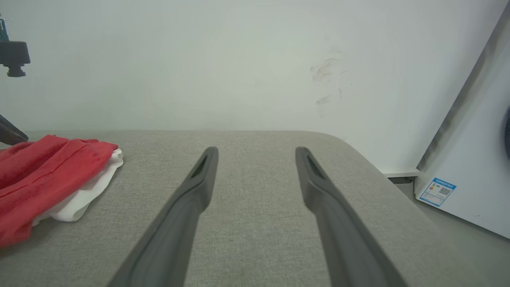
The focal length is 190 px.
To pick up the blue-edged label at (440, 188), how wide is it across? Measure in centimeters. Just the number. 7.8
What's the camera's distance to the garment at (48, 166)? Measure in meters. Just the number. 0.214
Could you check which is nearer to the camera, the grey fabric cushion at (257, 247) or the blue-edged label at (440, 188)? grey fabric cushion
